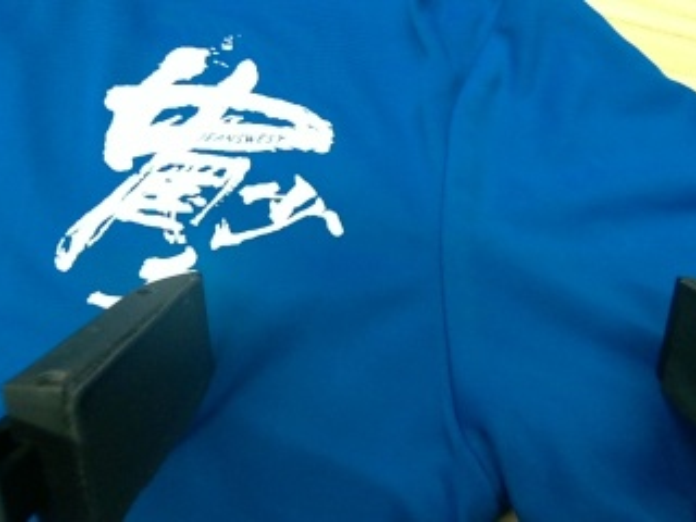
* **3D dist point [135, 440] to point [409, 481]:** 4 cm.
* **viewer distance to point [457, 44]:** 14 cm.
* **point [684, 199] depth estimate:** 9 cm.
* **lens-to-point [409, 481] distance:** 8 cm.
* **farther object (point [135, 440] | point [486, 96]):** Point [486, 96].
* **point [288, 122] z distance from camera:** 12 cm.
